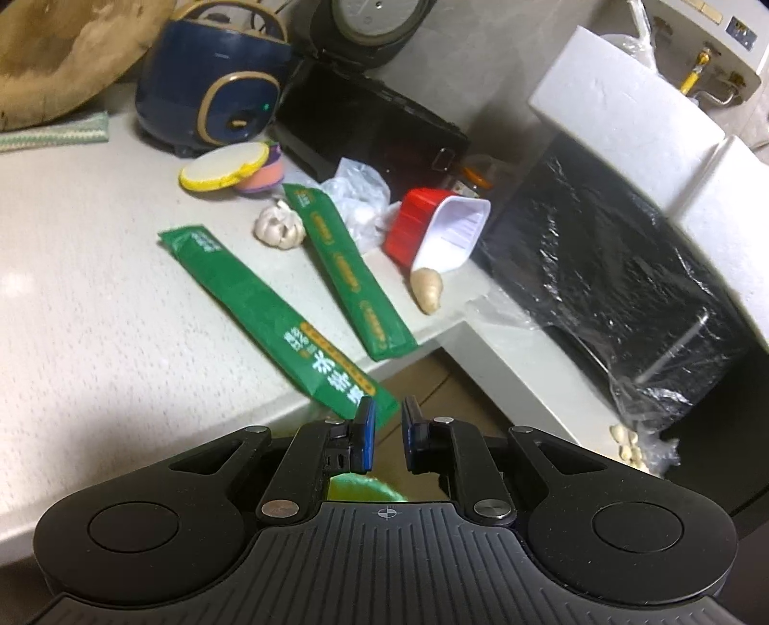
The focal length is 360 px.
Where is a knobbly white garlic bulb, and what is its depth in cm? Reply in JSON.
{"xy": [279, 223], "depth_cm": 34.1}
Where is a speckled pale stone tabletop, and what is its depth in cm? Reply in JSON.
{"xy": [86, 298], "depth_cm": 20.3}
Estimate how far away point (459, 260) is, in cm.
55.8
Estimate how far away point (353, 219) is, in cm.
43.6
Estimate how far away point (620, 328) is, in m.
0.455
